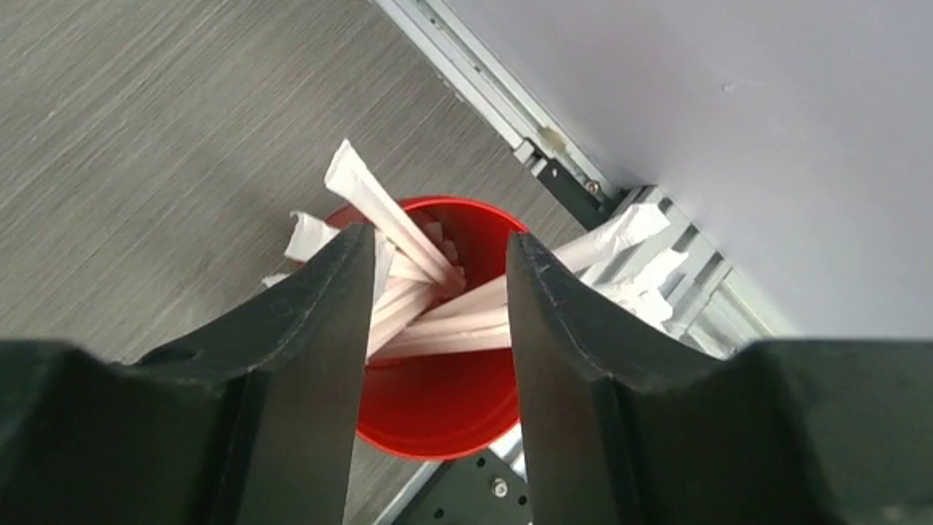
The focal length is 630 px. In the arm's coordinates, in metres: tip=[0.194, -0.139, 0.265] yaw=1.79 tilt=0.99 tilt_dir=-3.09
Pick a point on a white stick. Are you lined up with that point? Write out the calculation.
White stick: at (402, 235)
Spot straight below the gripper: (345, 235)
Error right in the picture ≈ 0.011 m
Error up in the picture ≈ 0.002 m
Picture right, in the arm's axes = (cos(yaw), sin(yaw)) = (cos(1.79), sin(1.79)) = (-0.217, 0.976)
Picture up, in the arm's axes = (-sin(yaw), cos(yaw)) = (-0.976, -0.217)
Move = error right × picture right + error up × picture up = 0.011 × (-0.217, 0.976) + 0.002 × (-0.976, -0.217) = (-0.004, 0.010) m
Target = tip + move = (0.194, -0.139) + (-0.004, 0.010) = (0.190, -0.129) m
Length of the move = √((-0.004)² + 0.010²) = 0.011 m
Lined up (within 0.02 m)? 0.011 < 0.02, so yes
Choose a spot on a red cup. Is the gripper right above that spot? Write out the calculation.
Red cup: at (435, 406)
Spot straight below the gripper: (345, 235)
Error right in the picture ≈ 0.034 m
Error up in the picture ≈ -0.077 m
Picture right, in the arm's axes = (cos(yaw), sin(yaw)) = (cos(1.79), sin(1.79)) = (-0.217, 0.976)
Picture up, in the arm's axes = (-sin(yaw), cos(yaw)) = (-0.976, -0.217)
Move = error right × picture right + error up × picture up = 0.034 × (-0.217, 0.976) + (-0.077) × (-0.976, -0.217) = (0.068, 0.050) m
Target = tip + move = (0.194, -0.139) + (0.068, 0.050) = (0.262, -0.089) m
Length of the move = √(0.068² + 0.050²) = 0.084 m
Lined up (within 0.02 m)? 0.084 ≥ 0.02, so no
